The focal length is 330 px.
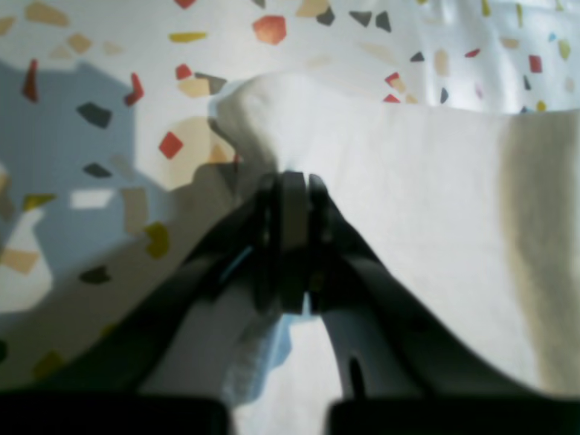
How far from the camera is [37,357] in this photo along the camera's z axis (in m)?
0.105

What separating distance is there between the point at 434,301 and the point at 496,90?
112 mm

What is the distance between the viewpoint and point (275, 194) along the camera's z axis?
0.103 metres

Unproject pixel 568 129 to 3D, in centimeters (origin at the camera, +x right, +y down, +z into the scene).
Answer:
(15.1, -4.8, 17.8)

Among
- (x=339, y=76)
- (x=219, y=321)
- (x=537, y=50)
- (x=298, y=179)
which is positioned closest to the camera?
(x=219, y=321)

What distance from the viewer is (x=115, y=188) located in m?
0.115

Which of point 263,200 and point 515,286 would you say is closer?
point 263,200

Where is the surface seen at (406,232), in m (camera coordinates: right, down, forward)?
(0.052, 0.007, 0.146)

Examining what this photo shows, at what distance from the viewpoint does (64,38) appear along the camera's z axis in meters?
0.114

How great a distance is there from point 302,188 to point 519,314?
137 mm

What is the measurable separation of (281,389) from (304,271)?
0.061m

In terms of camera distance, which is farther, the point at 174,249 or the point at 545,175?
the point at 545,175

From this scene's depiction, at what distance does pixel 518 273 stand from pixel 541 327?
3.0 cm

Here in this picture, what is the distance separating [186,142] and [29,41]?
6.1cm

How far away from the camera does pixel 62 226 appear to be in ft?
0.359

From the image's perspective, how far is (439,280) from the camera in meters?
0.149

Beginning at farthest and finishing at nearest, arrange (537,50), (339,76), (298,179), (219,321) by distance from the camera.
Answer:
(537,50) → (339,76) → (298,179) → (219,321)

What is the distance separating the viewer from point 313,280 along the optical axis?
9.5cm

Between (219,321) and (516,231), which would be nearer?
(219,321)

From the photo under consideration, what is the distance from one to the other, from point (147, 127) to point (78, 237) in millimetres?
45

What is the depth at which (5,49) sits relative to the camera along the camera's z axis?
0.109 m

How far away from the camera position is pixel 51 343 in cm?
10.6

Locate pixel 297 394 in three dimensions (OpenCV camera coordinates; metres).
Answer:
(0.003, 0.069, 0.127)
